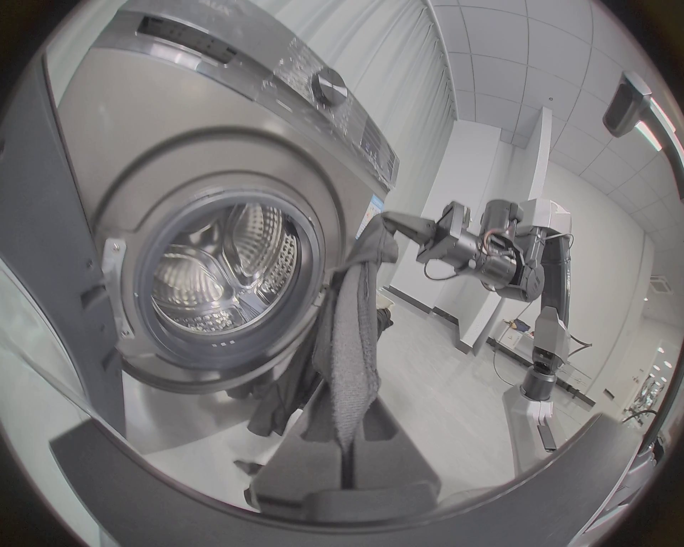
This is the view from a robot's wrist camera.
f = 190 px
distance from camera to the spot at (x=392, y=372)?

0.929 metres from the camera.

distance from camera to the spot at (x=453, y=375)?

1.086 metres from the camera.

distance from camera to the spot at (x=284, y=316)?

0.408 metres from the camera.

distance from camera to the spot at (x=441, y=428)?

0.609 metres from the camera.

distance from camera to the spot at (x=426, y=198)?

2.338 metres from the camera.

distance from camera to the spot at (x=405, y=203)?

1.919 metres from the camera.

